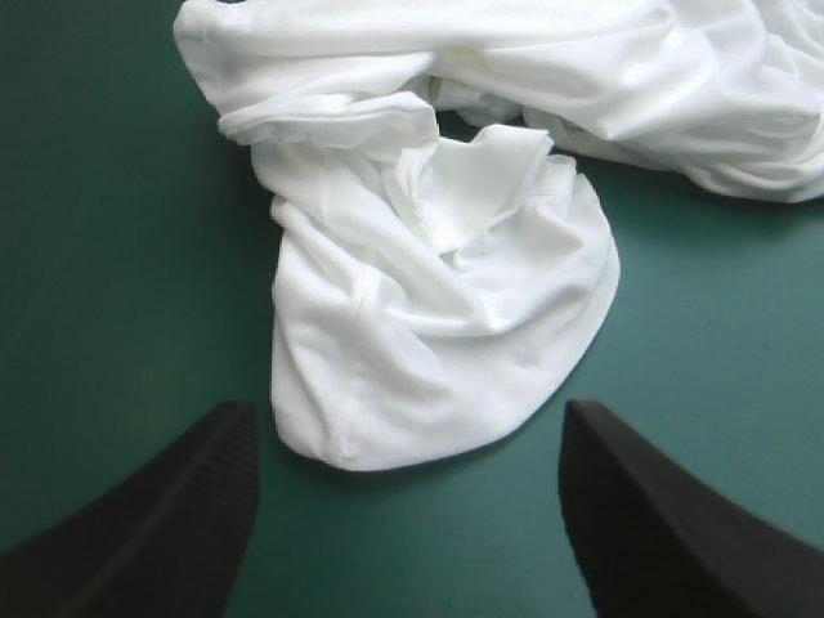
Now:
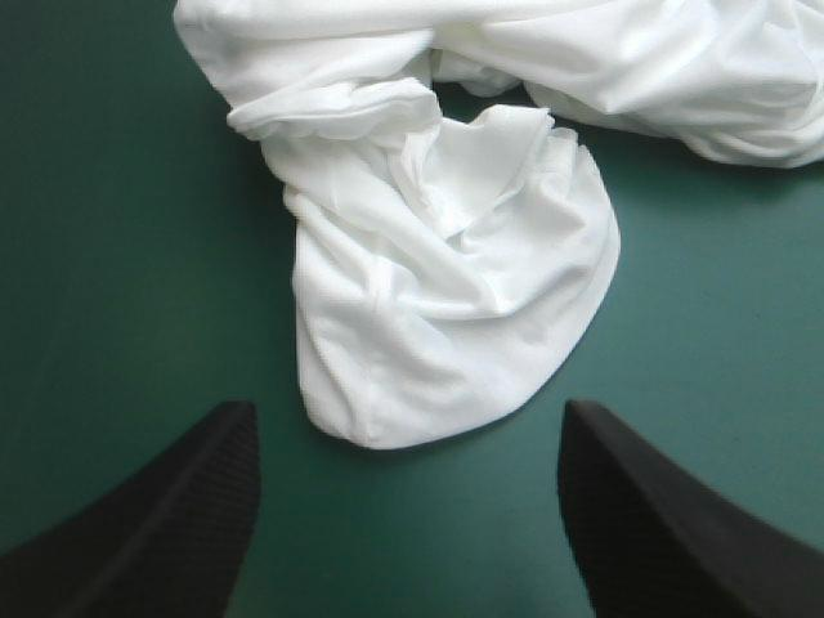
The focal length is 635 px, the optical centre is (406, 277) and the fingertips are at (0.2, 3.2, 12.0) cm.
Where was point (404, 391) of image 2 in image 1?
[386, 407]
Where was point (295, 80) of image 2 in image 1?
[292, 88]
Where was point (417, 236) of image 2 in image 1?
[408, 246]
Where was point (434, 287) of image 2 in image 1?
[424, 302]
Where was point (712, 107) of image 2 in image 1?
[714, 136]
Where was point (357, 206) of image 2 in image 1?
[346, 216]
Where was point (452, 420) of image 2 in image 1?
[437, 441]
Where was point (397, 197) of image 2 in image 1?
[389, 210]
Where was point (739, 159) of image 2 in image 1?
[741, 190]
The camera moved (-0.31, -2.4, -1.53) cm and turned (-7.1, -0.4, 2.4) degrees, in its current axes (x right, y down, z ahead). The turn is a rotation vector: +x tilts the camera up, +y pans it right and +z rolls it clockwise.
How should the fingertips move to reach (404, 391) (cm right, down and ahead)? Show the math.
Same point in image 1: (386, 407)
Lens distortion: small
With the camera's turn undone = (386, 407) rotated by (7.1, 0.4, -2.4) degrees = (394, 327)
Disparity in y = 327 - 391 = -64 px
Pixels from centre = 327 - 277 = 50 px
Depth = (focal length * move down - pixels from centre * move ahead) / disparity = (635 * (-2.4) - 50 * (-1.53)) / (-64) = (-1524 - (-76.5)) / (-64) = -1447.5 / (-64) = 22.6 cm
Right of the camera = (x - centre x) * depth / focal length = (404 - 406) * 22.6 / 635 = -0.1 cm
Down from the camera = (y - centre y) * depth / focal length = (391 - 277) * 22.6 / 635 = 4.1 cm
From the fingertips = (right, down, depth) - fingertips = (-0.1, 4.1, 22.6) - (0.2, 3.2, 12.0) = (-0.3, 0.9, 10.6) cm
Between the fingers? no
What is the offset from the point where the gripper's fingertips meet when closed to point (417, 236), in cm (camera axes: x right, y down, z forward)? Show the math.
Same point in image 1: (408, 246)
Lens distortion: small
With the camera's turn undone = (408, 246) rotated by (7.1, 0.4, -2.4) degrees = (410, 166)
Disparity in y = 166 - 236 = -70 px
Pixels from centre = 166 - 277 = -111 px
Depth = (focal length * move down - pixels from centre * move ahead) / disparity = (635 * (-2.4) - (-111) * (-1.53)) / (-70) = (-1524 - 169.83) / (-70) = -1693.83 / (-70) = 24.2 cm
Right of the camera = (x - centre x) * depth / focal length = (417 - 406) * 24.2 / 635 = 0.4 cm
Down from the camera = (y - centre y) * depth / focal length = (236 - 277) * 24.2 / 635 = -1.6 cm
From the fingertips = (right, down, depth) - fingertips = (0.4, -1.6, 24.2) - (0.2, 3.2, 12.0) = (0.2, -4.8, 12.2) cm
Between the fingers? no
